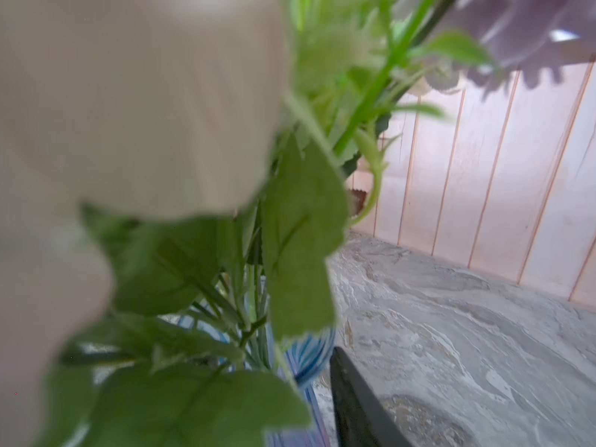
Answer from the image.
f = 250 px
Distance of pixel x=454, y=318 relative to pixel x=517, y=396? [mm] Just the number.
114
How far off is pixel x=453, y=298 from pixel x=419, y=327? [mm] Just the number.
101
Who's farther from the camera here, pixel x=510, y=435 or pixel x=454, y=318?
pixel x=454, y=318
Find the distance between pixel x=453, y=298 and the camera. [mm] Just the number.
473
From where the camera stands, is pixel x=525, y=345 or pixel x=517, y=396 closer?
pixel x=517, y=396
